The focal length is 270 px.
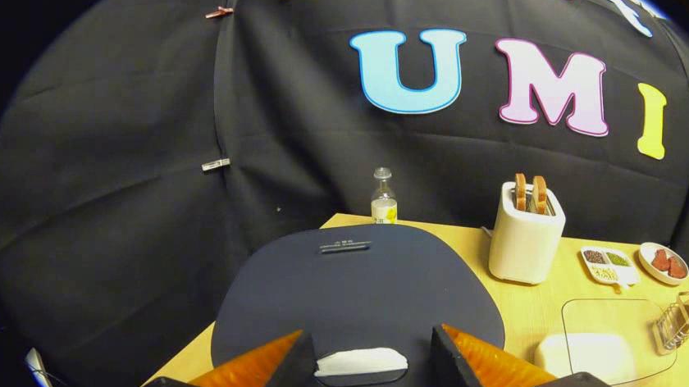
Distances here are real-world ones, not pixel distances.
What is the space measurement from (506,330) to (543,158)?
0.549 meters

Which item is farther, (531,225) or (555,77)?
(555,77)

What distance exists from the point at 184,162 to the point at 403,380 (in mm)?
909

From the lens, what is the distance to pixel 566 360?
173mm

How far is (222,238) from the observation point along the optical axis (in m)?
0.892

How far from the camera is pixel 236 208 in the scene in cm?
93.4

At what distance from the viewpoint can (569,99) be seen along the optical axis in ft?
1.594

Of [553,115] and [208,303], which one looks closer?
[553,115]

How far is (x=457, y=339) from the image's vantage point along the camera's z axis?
11.1 cm

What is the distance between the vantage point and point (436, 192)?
74.7cm

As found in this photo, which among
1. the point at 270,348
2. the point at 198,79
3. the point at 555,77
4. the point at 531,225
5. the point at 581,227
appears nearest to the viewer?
the point at 270,348

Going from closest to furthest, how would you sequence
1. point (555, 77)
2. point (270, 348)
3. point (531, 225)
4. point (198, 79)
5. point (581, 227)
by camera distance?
point (270, 348)
point (531, 225)
point (555, 77)
point (581, 227)
point (198, 79)

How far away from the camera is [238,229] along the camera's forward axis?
3.125ft

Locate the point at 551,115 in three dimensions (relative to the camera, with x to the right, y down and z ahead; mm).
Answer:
(557, -275, 529)

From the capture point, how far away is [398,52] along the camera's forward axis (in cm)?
66.3

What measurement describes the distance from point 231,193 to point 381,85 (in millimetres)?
664

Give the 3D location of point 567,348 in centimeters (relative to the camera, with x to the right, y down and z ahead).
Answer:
(29.7, 22.5, 19.2)

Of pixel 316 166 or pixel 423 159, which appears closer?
pixel 423 159

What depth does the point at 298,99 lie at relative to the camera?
2.613 feet

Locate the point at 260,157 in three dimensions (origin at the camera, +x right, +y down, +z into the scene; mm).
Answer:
(-296, -151, 885)

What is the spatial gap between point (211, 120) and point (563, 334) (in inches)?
45.42

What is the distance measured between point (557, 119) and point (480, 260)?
0.509m
